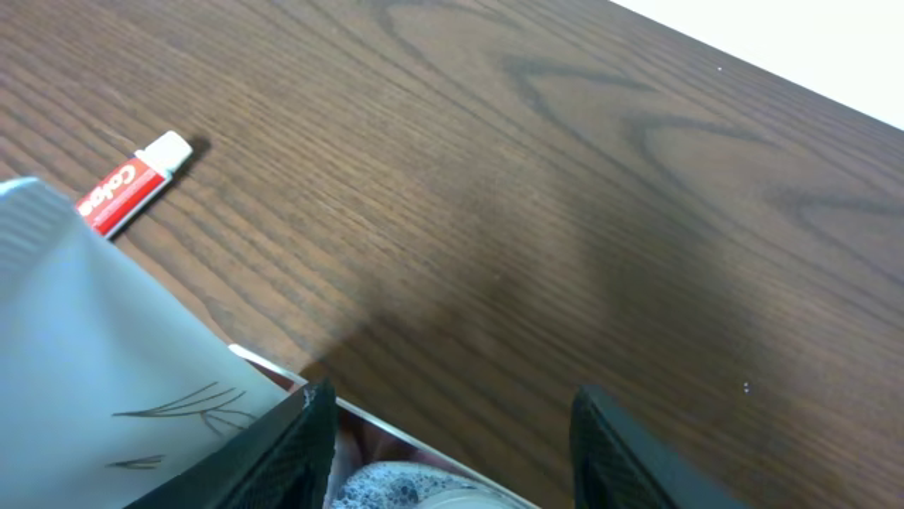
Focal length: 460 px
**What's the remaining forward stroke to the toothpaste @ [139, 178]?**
16.7 centimetres

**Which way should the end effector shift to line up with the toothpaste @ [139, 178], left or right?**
Left

